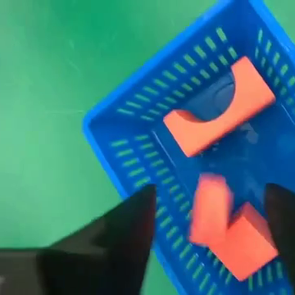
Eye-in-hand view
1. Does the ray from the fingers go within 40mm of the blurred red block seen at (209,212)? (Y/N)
Y
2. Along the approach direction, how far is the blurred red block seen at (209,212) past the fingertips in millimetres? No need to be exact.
Approximately 30mm.
